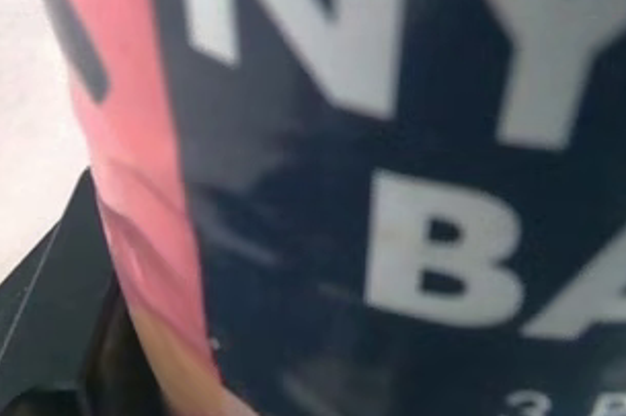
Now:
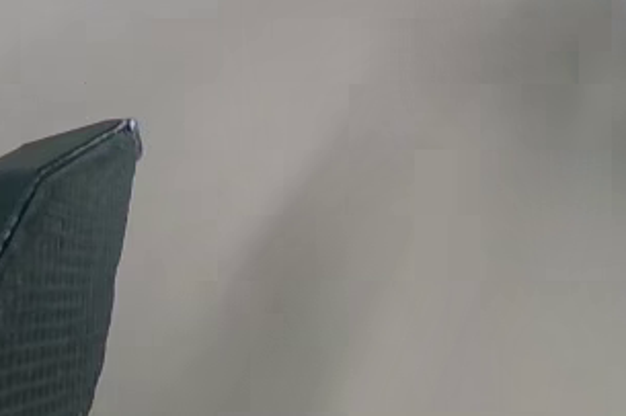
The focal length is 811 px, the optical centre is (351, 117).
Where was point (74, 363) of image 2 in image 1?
on the gripper
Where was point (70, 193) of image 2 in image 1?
on the gripper
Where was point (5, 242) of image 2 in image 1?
on the gripper
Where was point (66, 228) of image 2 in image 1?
on the gripper
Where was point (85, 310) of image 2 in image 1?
on the gripper
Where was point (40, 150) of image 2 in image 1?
on the gripper
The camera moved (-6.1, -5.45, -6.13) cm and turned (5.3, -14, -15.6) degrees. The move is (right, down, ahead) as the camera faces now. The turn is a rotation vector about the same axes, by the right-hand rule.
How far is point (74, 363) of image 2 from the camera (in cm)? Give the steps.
Match in image 1: it moves with the camera, so can't triangulate
Estimated depth ≈ 7.7 cm
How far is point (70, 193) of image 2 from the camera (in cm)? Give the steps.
Match in image 1: it moves with the camera, so can't triangulate
Estimated depth ≈ 7.8 cm
